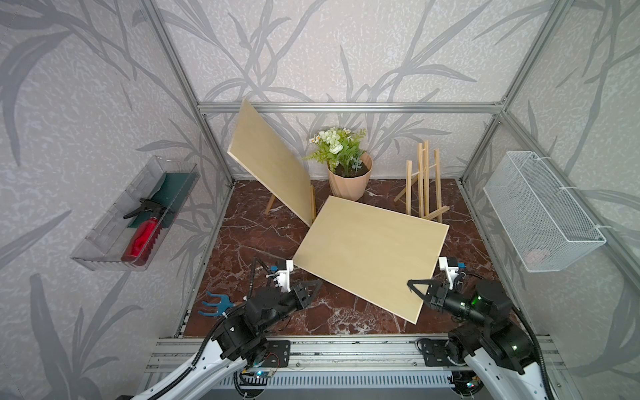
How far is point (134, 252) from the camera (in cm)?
57.4
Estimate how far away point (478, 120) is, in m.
1.027
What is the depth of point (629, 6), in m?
0.575
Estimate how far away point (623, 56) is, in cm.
58.8
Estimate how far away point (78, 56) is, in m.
0.539
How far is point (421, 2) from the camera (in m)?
0.732
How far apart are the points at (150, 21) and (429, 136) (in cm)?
106.2
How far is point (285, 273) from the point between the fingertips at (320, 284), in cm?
11.7
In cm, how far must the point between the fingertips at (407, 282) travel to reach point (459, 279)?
13.1
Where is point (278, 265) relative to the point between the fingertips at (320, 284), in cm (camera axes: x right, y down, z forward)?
-11.7, -6.8, -4.7
